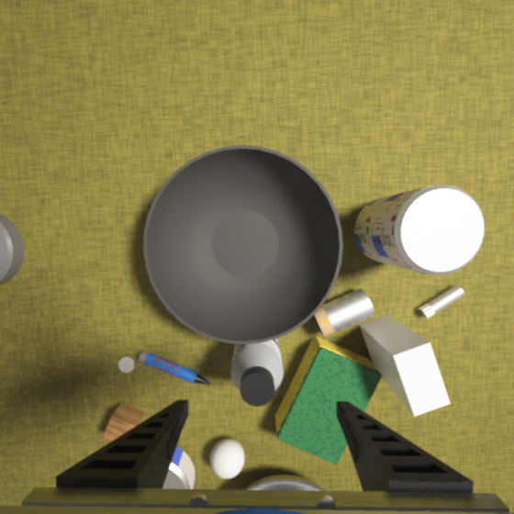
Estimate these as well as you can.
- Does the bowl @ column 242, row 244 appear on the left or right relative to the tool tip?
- Left
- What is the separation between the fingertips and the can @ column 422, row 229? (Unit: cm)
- 19.0 cm
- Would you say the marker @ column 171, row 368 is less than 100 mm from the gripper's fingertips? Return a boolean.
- False
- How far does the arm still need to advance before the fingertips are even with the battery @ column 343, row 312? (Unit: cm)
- 19.0 cm
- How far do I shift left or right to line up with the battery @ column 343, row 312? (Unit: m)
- Right: 0.088 m
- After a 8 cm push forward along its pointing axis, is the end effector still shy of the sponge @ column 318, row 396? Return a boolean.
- True
